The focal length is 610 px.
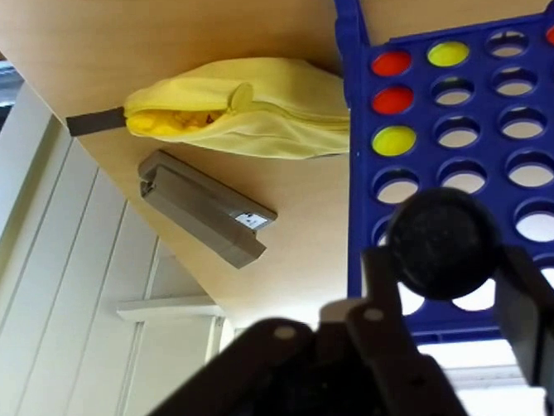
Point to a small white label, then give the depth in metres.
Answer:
[252, 221], 0.617 metres

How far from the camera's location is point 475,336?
0.262m

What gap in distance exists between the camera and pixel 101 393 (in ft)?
3.011

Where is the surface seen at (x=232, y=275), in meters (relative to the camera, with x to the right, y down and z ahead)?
(-0.053, 0.081, 0.738)

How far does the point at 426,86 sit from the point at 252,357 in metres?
0.268

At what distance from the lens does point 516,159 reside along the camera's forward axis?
30.1 cm

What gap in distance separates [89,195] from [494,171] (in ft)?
3.151

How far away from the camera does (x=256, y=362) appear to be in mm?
109

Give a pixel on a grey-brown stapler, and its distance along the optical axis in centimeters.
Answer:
(211,207), 58.3 centimeters

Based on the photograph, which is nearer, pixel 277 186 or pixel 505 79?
pixel 505 79

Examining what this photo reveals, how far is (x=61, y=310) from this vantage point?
1026 millimetres

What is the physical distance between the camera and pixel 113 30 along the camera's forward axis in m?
0.457

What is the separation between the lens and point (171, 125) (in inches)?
16.62

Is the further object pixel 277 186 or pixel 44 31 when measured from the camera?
pixel 277 186

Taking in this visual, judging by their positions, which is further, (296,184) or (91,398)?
(91,398)

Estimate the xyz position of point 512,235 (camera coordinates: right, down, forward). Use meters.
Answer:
(0.110, 0.013, 0.276)

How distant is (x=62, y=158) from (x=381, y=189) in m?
1.020

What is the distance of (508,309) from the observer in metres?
0.151

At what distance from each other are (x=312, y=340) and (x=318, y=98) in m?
0.339
